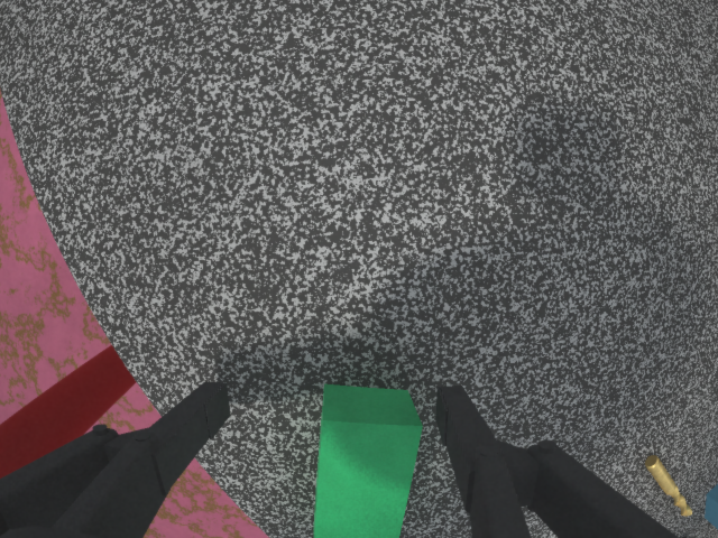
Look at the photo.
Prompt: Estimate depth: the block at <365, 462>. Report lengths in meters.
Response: 0.125

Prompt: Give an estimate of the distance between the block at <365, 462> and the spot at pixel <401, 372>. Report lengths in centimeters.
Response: 3.8

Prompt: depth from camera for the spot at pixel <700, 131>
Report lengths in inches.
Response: 5.6

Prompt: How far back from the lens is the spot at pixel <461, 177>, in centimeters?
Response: 14.1

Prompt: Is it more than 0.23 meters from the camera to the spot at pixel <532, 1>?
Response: no

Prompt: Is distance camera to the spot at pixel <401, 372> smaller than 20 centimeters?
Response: yes

